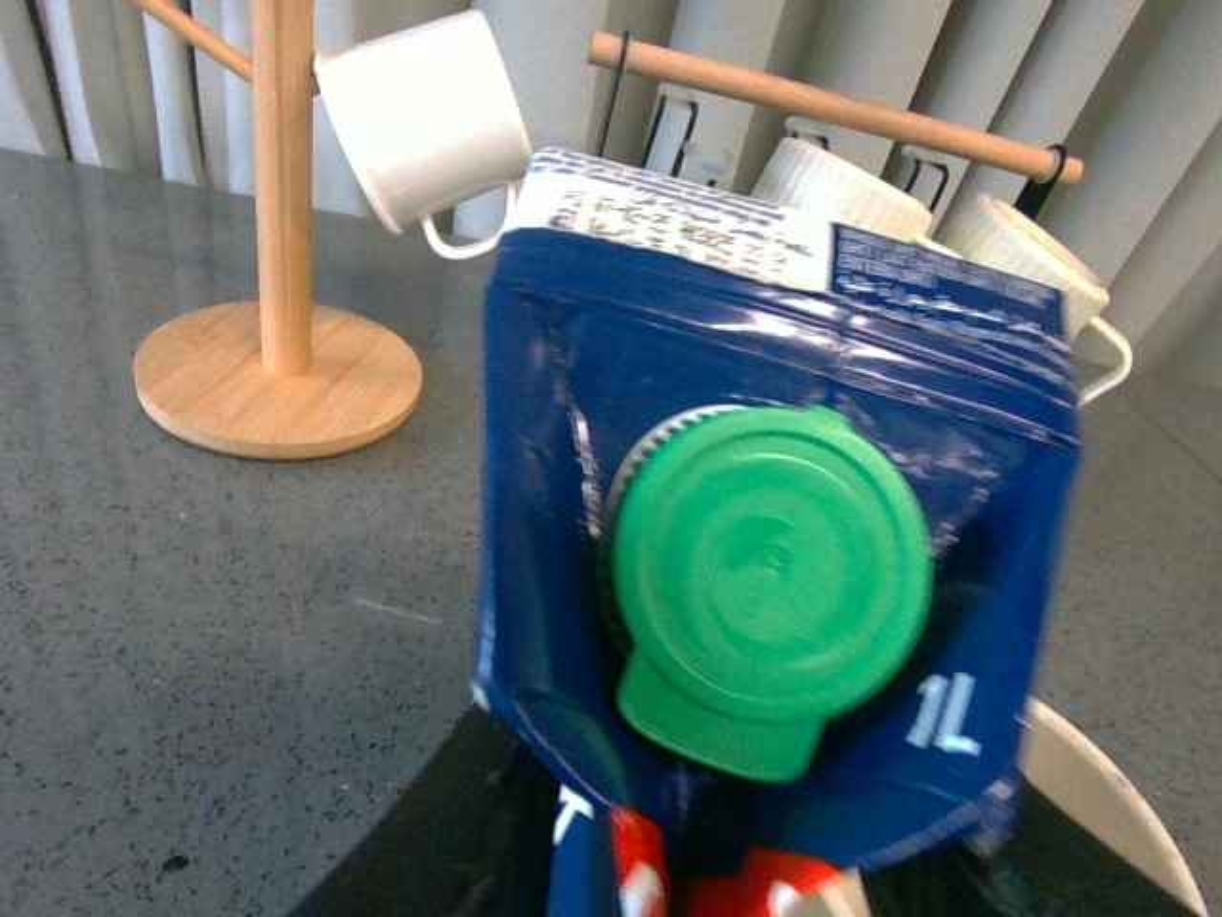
Q1. Can you estimate how wide the green cap actually is (cm)?
A1. 2.9 cm

Q2. Find the distance between the small white cup and the camera.
(a) 50.2 cm
(b) 16.1 cm
(c) 28.4 cm
A2. (c) 28.4 cm

Q3. I want the one farther from the camera, the green cap or the wooden mug tree.
(a) the wooden mug tree
(b) the green cap
A3. (a) the wooden mug tree

